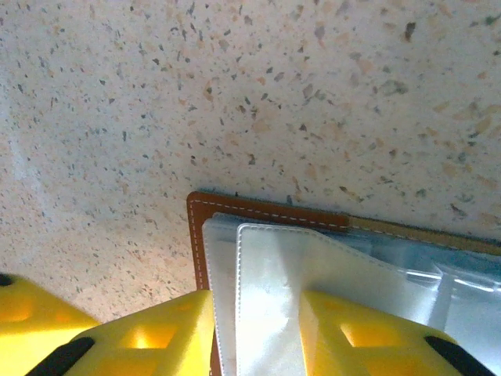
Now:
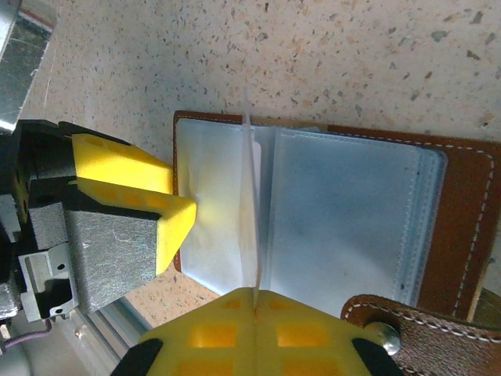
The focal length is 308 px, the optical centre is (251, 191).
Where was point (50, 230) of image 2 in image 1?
out of view
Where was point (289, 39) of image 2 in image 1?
[462, 102]
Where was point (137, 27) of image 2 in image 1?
[94, 30]
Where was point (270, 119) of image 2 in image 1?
[397, 228]
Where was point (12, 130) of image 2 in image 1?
moved
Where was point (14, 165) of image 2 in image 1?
out of view
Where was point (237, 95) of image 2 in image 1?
[324, 179]
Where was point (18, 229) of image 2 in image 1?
out of view
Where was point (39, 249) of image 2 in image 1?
out of view
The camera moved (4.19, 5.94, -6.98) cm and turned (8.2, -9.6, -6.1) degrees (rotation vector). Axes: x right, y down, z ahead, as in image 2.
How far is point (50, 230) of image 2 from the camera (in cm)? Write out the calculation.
In image 1: out of view, so can't triangulate
Estimated depth ≈ 11.4 cm
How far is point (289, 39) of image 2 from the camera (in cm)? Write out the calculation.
In image 1: (462, 102)
Lens distortion: small
Without the rotation = (462, 102) rotated by (-8.2, 9.6, 6.1) degrees = (548, 167)
Disparity in x = 548 − 289 = 259 px
Pixels from centre = 548 − 251 = 297 px
Depth = (focal length × move right − pixels from centre × move ahead) / disparity = (308 × 4.19 − 297 × (-6.98)) / 259 = (1290.52 − (-2073.06)) / 259 = 3363.58 / 259 = 13.0 cm
